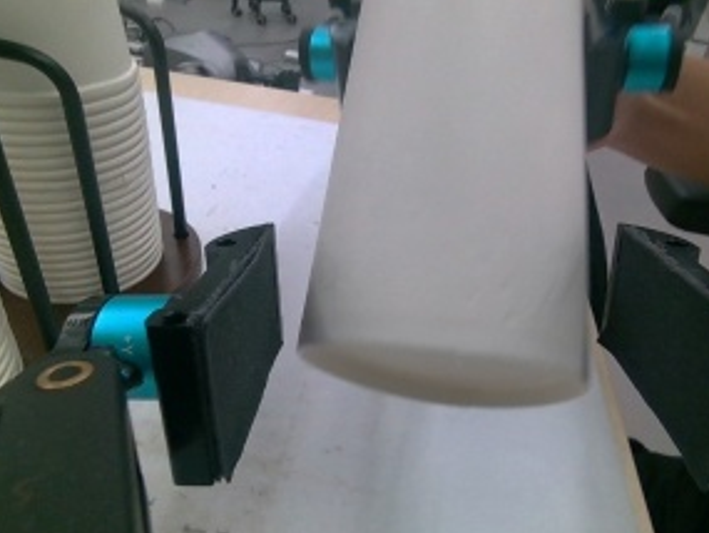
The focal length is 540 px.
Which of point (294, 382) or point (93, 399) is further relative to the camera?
point (294, 382)

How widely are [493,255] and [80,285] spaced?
0.223 metres

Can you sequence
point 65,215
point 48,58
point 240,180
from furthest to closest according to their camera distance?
point 240,180, point 65,215, point 48,58

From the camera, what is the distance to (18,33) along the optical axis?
194 mm

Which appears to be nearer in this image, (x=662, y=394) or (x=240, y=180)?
(x=662, y=394)

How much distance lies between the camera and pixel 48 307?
0.710 ft

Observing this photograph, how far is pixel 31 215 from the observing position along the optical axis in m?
0.232

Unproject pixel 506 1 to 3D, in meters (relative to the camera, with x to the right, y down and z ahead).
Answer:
(0.033, -0.057, 0.112)

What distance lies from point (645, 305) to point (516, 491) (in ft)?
0.493

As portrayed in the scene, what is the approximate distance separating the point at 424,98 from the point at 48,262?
20.7cm

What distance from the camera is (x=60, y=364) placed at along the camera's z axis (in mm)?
73

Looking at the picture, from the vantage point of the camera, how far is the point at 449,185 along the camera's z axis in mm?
95

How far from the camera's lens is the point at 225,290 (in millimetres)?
83

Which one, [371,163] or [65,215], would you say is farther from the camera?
[65,215]

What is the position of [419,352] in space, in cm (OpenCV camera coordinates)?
(1.3, 1.7, 10.9)

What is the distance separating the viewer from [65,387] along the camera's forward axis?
0.068 m

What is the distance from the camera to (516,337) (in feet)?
0.324

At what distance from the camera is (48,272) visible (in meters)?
0.249

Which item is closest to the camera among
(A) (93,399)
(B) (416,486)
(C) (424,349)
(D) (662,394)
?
(A) (93,399)

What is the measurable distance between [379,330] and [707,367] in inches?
2.28

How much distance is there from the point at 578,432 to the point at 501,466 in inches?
1.79

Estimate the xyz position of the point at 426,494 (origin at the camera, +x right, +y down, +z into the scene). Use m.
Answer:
(0.029, 0.089, 0.211)

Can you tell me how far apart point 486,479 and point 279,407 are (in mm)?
92
